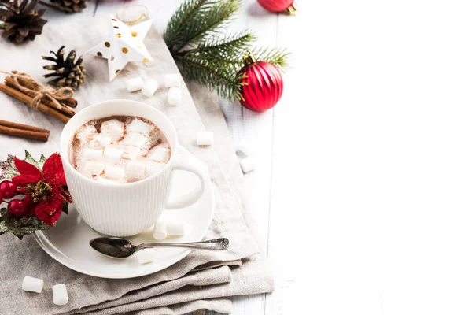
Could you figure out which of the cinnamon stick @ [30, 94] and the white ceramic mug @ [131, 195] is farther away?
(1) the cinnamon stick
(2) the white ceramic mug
(1)
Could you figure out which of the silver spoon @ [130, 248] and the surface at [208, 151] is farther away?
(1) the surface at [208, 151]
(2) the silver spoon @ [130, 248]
(1)
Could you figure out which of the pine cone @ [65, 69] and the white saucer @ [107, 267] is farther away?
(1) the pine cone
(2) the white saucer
(1)
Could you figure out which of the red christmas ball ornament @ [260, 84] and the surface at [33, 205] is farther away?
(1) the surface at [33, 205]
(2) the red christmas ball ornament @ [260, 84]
(2)
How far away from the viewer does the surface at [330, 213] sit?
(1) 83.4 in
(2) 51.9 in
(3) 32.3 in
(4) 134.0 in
(3)
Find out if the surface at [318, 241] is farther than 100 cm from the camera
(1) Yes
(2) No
(2)
